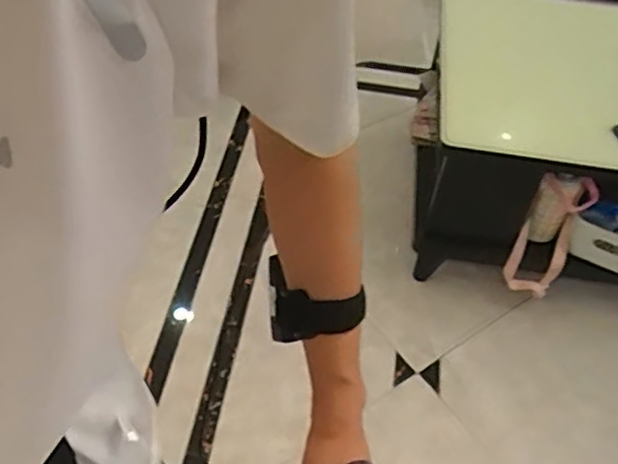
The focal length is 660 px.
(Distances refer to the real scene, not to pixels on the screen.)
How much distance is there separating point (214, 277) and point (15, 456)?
4.288 ft

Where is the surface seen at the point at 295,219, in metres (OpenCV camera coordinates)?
(-0.009, -0.008, 0.435)

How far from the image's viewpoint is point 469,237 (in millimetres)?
1573

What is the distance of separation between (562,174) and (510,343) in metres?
0.417

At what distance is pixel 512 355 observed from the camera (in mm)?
1531

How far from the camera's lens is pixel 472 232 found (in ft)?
5.143

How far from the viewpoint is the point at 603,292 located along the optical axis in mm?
1690

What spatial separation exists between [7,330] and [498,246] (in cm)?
140.9

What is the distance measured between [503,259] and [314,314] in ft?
3.649

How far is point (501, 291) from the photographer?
5.289 feet

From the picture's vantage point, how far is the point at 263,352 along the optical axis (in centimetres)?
152.5

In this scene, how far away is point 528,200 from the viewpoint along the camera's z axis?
1.469 m

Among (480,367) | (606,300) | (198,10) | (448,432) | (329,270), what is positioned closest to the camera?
(198,10)

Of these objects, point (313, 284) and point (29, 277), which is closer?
point (29, 277)

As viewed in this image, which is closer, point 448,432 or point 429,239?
point 448,432

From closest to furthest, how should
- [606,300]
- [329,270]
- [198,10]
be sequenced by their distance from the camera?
[198,10] < [329,270] < [606,300]

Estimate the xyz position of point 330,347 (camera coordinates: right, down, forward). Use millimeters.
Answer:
(15, 82, 473)

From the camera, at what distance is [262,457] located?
4.281 ft

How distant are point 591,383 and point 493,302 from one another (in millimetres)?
280

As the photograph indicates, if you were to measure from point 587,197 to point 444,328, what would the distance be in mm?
450

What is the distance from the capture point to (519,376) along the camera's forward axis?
148.6 centimetres

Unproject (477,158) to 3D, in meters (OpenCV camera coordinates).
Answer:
(0.380, -0.167, 1.505)

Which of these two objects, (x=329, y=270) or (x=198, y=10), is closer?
(x=198, y=10)
